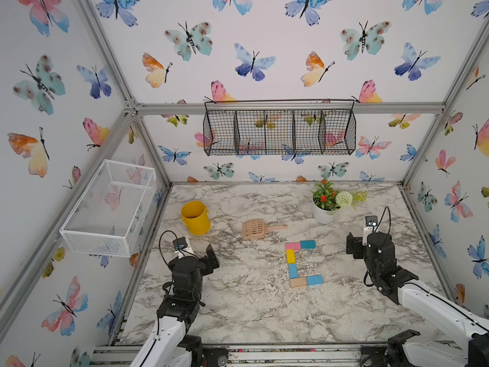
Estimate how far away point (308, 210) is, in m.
1.130
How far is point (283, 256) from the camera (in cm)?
98.3
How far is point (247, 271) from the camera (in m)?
0.945
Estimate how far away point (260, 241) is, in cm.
103.1
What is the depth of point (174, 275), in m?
0.606
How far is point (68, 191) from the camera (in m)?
0.664
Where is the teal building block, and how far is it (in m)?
(305, 244), 1.010 m
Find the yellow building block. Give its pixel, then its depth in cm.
(290, 257), 97.2 cm
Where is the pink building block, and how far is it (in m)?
(295, 246), 1.006 m
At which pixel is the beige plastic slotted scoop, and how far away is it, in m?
(253, 229), 1.050 m
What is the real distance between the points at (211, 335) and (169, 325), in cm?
30.3
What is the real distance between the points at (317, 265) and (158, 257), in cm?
62.0
